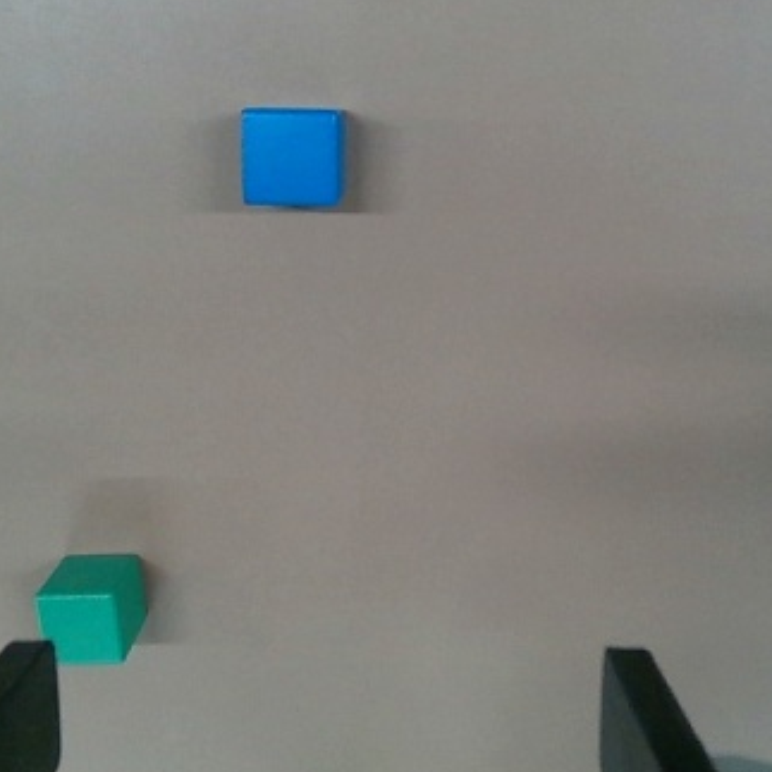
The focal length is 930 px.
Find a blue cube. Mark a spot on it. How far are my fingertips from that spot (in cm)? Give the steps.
Where the fingertips would meet: at (339, 670), depth ≈ 16.4 cm
Blue cube: at (292, 158), depth ≈ 48.4 cm
Ahead = object depth − fingertip depth = 48.4 − 16.4 = 32.0 cm
Right of the fingertips ≈ -4.5 cm
Down from the fingertips ≈ -15.1 cm
Distance = √(ahead² + right² + down²) = √(32.0² + (-4.5)² + (-15.1)²) = 35.7 cm
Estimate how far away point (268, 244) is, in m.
0.54
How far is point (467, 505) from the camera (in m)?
0.58
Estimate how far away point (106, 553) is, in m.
0.60
